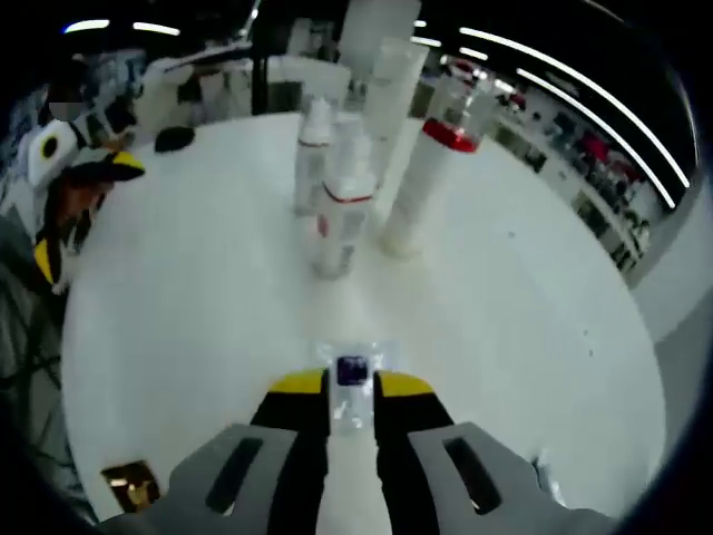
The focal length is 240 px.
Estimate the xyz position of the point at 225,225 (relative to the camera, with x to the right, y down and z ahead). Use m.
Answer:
(-0.140, -0.045, 0.229)

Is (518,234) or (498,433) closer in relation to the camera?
(498,433)

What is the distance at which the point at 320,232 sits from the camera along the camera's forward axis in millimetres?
169

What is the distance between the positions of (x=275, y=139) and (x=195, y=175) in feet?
0.538

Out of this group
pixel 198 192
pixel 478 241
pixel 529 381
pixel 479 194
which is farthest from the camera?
pixel 479 194

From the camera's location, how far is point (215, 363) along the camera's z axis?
5.77 inches

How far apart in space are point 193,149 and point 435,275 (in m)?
0.451

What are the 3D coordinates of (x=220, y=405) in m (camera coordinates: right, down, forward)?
(-0.096, 0.100, 0.129)

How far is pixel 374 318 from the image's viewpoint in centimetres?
19.8

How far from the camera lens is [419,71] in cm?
13.8

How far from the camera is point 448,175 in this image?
0.517 feet

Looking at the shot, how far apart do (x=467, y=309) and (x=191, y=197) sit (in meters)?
0.357

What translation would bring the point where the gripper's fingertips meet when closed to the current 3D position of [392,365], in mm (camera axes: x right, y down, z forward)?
(19, 23, 48)

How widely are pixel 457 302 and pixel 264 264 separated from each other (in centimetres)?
19.4

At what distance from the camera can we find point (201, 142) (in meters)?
0.342

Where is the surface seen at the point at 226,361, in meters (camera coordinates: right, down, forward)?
(-0.096, 0.072, 0.150)

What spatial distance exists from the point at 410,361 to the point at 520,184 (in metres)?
0.630

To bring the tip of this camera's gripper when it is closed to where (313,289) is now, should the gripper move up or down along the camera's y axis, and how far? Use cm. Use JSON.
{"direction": "up", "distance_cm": 3.6}

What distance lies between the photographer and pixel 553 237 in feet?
1.248

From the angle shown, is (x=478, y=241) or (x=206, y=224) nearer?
(x=206, y=224)

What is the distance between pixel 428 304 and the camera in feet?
0.712

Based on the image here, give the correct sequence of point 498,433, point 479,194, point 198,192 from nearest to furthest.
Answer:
point 498,433, point 198,192, point 479,194

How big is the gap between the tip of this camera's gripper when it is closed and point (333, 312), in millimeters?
75

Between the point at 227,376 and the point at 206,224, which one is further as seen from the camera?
the point at 206,224

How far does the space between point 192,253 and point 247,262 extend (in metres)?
0.065

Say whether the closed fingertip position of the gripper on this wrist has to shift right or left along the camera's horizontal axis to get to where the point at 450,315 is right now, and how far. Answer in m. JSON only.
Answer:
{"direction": "right", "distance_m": 0.083}

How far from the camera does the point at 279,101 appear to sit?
55.73 inches
